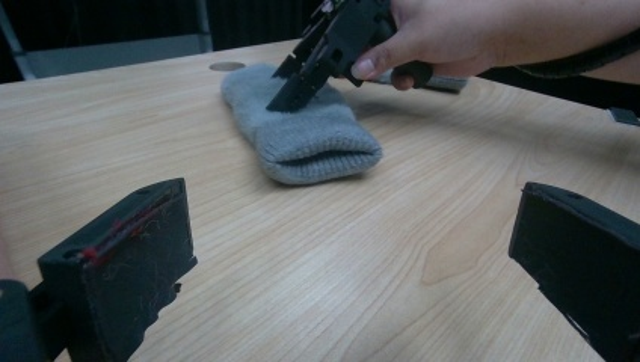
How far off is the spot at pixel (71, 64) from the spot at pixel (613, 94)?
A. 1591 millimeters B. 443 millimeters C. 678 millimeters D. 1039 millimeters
A
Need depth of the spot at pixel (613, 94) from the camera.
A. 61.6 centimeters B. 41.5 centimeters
B
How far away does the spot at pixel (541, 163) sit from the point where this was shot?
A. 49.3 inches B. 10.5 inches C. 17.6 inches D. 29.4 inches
B
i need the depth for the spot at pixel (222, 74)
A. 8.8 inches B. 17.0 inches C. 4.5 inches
B
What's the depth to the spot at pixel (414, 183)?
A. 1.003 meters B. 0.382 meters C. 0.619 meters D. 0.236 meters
D
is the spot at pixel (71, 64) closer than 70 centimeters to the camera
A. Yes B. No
B
